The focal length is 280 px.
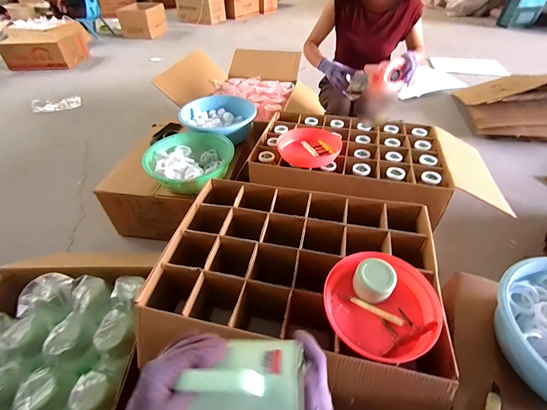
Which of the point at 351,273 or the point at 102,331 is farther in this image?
the point at 102,331

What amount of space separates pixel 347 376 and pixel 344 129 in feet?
3.077

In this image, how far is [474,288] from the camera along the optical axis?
0.789 metres

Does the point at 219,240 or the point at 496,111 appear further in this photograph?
the point at 496,111

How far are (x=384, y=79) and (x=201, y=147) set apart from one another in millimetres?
824

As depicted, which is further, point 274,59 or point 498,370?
point 274,59

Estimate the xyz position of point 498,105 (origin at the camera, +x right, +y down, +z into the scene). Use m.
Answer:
(1.577, -0.697, 1.987)

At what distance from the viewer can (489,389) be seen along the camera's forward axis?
645 millimetres

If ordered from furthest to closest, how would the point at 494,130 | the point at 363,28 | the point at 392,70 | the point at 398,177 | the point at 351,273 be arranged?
the point at 494,130 > the point at 363,28 > the point at 392,70 > the point at 398,177 > the point at 351,273

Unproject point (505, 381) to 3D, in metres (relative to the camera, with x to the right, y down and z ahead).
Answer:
(0.531, 0.405, 0.648)

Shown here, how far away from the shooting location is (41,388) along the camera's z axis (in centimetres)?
65.0

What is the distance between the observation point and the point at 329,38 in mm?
1520

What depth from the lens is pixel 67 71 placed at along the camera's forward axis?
2191 millimetres

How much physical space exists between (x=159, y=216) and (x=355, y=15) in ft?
4.102

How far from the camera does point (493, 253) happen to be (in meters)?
1.356

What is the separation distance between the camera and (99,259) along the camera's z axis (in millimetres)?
1137

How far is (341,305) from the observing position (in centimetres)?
62.7

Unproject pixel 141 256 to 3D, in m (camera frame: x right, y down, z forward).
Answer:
(-0.544, 0.211, 1.168)

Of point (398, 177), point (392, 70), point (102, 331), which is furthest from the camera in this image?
point (392, 70)

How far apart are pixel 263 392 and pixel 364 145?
0.960 m

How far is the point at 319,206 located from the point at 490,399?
616 millimetres

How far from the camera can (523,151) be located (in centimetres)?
184.3

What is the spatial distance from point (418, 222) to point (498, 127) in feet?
5.370
